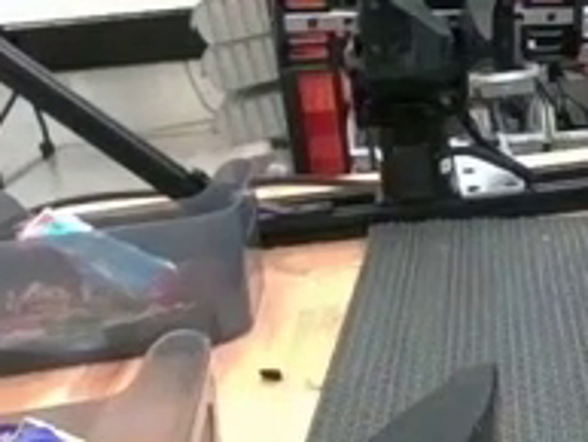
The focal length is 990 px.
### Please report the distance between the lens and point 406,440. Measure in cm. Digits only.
8.3

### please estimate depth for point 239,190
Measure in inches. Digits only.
25.7

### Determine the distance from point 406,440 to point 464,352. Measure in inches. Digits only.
19.3

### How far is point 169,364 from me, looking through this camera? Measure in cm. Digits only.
43.3

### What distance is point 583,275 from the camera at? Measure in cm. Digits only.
63.4

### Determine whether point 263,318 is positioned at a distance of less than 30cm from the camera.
no

